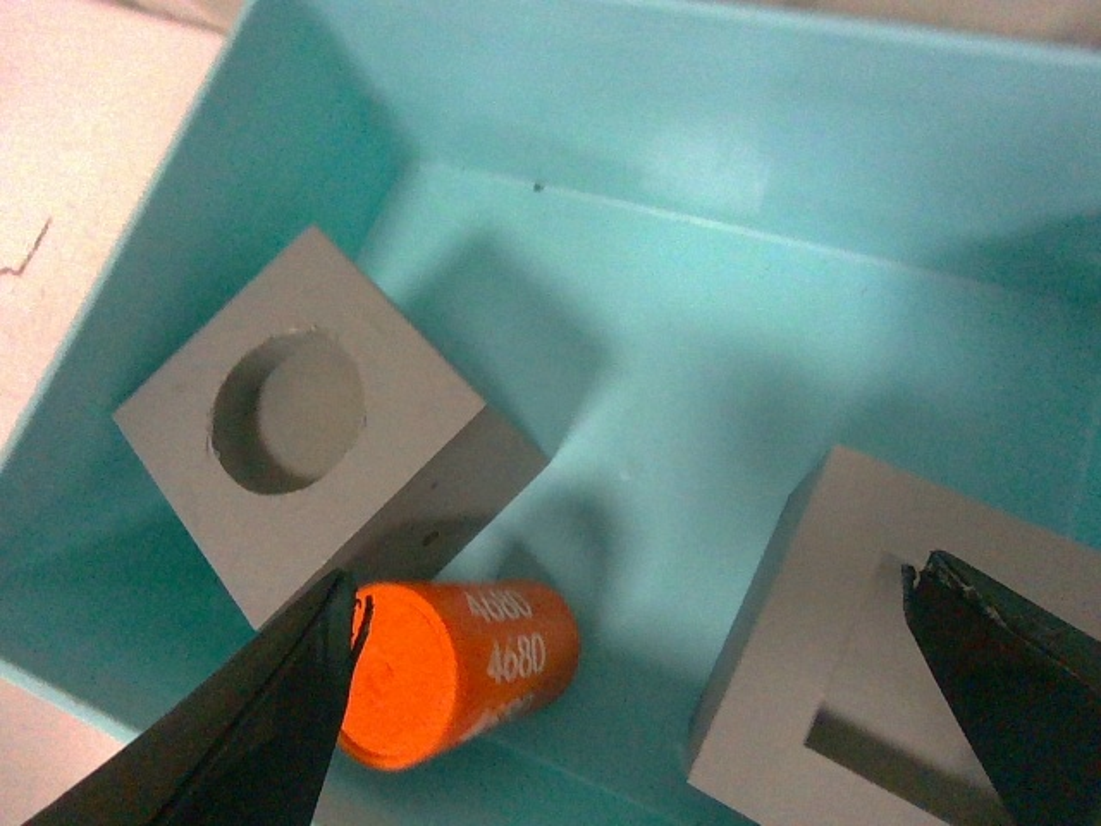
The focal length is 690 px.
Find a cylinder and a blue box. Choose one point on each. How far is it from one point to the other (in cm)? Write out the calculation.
Cylinder: pixel (460, 658), depth: about 16.3 cm
Blue box: pixel (719, 241), depth: about 28.1 cm
Gap in the image plane: about 15.9 cm
Depth gap = 28.1 - 16.3 = 11.8 cm
Straight-line distance = sqrt(gap in the image plane^2 + depth gap^2) = sqrt(15.9^2 + 11.8^2) = 19.8 cm
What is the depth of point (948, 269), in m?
0.255
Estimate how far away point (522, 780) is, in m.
0.218
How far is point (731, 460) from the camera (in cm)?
25.6
